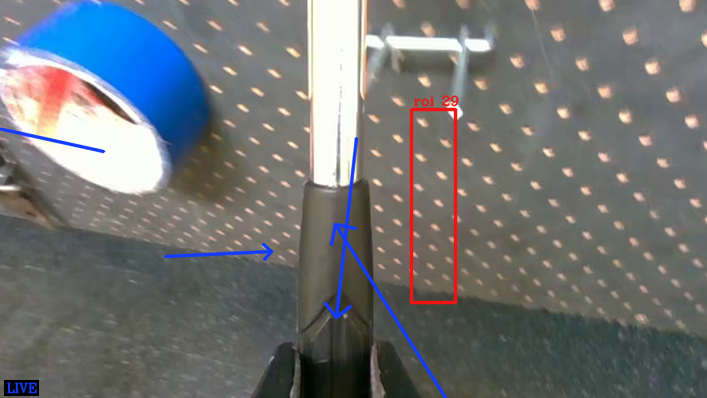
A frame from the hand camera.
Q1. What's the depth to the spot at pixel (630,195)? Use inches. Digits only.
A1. 9.3

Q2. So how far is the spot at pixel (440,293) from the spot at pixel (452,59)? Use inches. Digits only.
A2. 8.6

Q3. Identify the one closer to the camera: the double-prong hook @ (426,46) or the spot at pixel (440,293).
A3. double-prong hook @ (426,46)

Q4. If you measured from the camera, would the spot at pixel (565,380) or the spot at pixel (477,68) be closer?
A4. spot at pixel (477,68)

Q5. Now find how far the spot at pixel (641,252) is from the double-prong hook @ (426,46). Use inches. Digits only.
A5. 7.5

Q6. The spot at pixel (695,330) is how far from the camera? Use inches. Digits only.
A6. 12.6

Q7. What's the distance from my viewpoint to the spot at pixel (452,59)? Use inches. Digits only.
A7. 7.7

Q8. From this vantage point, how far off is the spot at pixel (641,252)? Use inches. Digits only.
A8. 10.6

